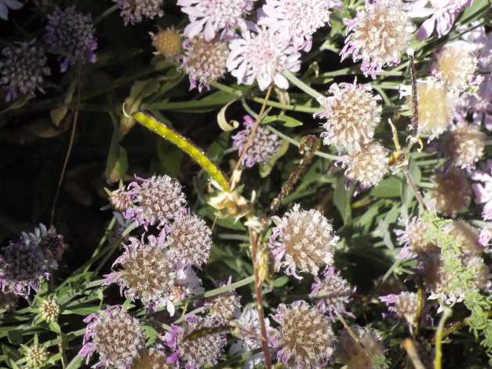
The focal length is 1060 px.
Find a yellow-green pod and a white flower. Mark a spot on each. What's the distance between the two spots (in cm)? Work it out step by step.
Yellow-green pod: pixel (183, 146), depth: about 34.4 cm
White flower: pixel (217, 0), depth: about 40.8 cm
Gap across the image: about 5.8 cm
Depth gap = 40.8 - 34.4 = 6.4 cm
Straight-line distance = sqrt(gap across the image^2 + depth gap^2) = sqrt(5.8^2 + 6.4^2) = 8.6 cm
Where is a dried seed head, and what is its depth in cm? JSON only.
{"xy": [302, 242], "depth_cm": 39.7}
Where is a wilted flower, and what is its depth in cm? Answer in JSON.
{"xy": [378, 34], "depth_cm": 38.8}
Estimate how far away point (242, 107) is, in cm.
47.6
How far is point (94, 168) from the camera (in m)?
0.448
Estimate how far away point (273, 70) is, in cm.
41.0
